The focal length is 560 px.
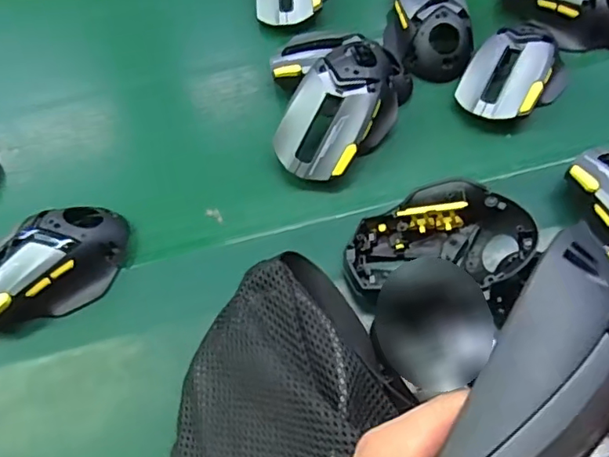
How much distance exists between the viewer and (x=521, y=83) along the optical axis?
0.432 metres

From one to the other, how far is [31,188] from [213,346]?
0.736 ft

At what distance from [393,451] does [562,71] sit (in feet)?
1.347

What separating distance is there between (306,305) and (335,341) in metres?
0.027

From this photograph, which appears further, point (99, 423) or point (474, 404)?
point (99, 423)

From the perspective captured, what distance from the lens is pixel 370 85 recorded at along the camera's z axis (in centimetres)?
41.8

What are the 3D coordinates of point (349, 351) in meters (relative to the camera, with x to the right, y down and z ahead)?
(0.026, 0.071, 0.326)

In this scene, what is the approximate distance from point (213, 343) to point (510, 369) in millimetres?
211

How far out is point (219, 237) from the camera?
41.3 cm

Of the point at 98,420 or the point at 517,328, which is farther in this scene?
the point at 98,420

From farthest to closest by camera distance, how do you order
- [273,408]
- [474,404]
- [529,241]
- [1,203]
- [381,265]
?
[1,203], [381,265], [529,241], [273,408], [474,404]

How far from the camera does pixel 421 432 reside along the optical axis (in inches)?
6.19

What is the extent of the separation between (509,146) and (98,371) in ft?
1.132

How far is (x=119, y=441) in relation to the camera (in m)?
0.345

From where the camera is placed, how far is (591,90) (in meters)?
0.460

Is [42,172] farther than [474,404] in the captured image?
Yes

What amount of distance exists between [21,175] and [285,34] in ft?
0.853

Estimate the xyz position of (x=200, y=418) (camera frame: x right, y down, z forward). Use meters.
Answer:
(-0.060, 0.109, 0.323)

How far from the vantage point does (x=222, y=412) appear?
318 mm

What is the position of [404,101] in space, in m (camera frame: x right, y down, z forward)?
(0.083, -0.106, 0.470)

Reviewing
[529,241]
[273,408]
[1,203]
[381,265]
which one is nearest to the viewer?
[273,408]

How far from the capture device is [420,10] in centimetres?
47.5

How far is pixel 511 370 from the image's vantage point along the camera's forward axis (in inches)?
6.35
